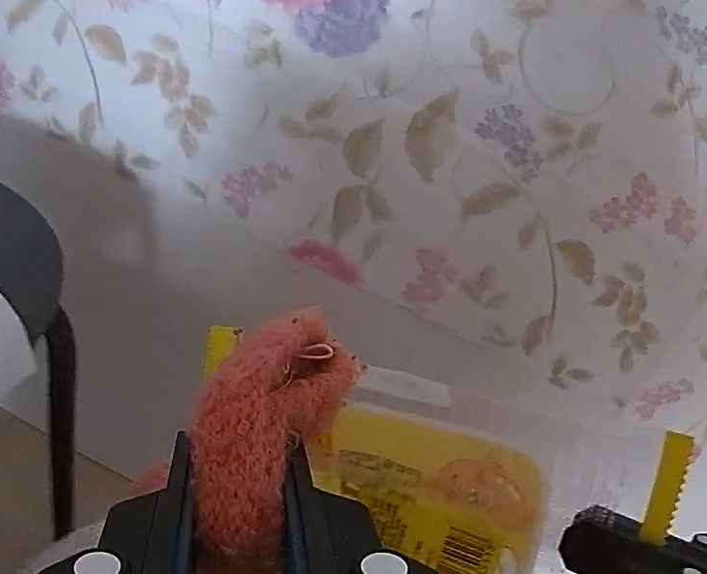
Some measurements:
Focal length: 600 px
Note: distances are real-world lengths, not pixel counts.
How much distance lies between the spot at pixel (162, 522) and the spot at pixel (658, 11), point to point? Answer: 55.8 cm
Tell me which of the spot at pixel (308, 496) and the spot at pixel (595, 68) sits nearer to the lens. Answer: The spot at pixel (308, 496)
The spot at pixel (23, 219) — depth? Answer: 32.4 cm
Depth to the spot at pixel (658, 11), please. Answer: 45.0 cm
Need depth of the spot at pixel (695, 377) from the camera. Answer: 58.8 cm
